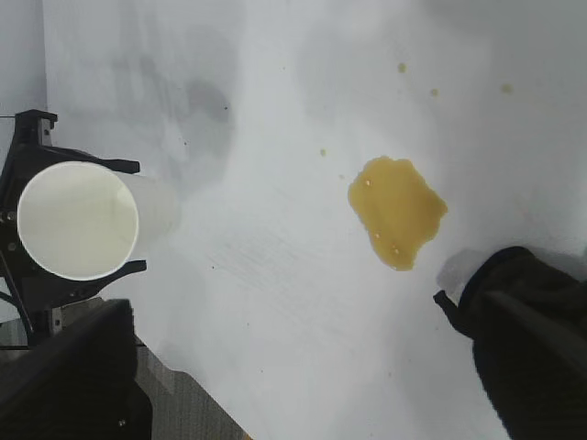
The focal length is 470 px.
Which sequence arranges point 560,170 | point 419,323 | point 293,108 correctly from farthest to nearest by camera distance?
1. point 293,108
2. point 419,323
3. point 560,170

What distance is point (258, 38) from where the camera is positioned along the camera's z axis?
0.371m

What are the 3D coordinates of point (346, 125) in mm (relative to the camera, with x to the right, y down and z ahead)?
(34, -58, 322)

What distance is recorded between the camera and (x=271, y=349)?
1.348 feet

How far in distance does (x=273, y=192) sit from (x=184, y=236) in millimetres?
150

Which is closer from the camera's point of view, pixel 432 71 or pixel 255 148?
pixel 432 71

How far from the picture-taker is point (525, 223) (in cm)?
24.9

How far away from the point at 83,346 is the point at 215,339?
390 millimetres

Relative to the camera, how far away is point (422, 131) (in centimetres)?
28.3

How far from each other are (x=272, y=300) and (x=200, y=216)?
12.0 centimetres

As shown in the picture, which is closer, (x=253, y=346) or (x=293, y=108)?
(x=293, y=108)

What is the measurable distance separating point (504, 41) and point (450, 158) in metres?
0.066

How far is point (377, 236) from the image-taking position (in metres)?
0.316

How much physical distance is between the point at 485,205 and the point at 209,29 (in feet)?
0.922

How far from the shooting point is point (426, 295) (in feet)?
0.974

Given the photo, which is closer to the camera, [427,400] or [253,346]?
[427,400]

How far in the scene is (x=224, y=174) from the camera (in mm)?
426

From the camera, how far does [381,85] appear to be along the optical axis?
0.980ft

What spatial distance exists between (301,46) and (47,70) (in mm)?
509

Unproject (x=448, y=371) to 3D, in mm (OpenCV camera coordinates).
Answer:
(94, 101, 293)

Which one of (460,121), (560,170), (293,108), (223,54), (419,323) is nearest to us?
(560,170)

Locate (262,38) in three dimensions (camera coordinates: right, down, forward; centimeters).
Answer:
(-2.6, -13.3, 36.8)

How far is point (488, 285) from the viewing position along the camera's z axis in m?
0.252
